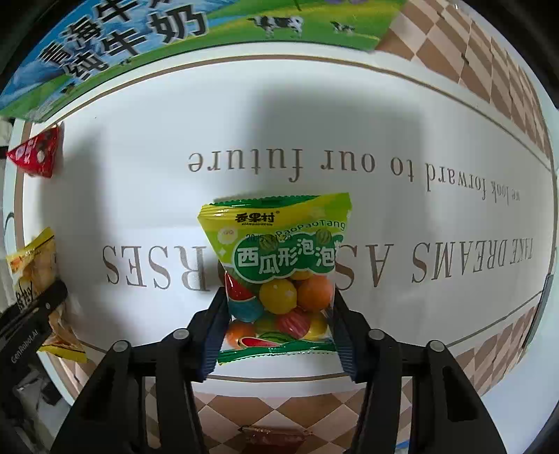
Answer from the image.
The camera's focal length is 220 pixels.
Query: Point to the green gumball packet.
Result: (280, 272)
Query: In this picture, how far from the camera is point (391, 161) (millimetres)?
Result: 124
